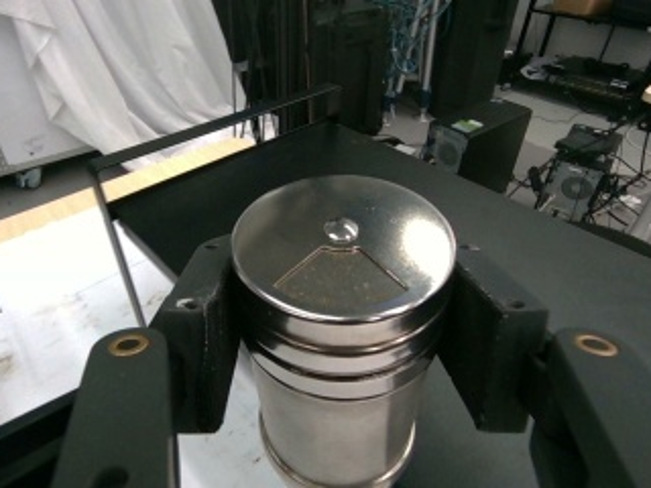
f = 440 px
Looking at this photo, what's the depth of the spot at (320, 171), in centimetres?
32.4 centimetres.
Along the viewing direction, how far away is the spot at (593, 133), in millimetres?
1522 millimetres.
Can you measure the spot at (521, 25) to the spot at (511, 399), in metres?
3.318 metres.
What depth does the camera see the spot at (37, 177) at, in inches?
67.5 inches.
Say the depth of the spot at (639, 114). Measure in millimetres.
2417 millimetres.
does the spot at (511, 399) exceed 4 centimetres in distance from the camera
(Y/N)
Y.
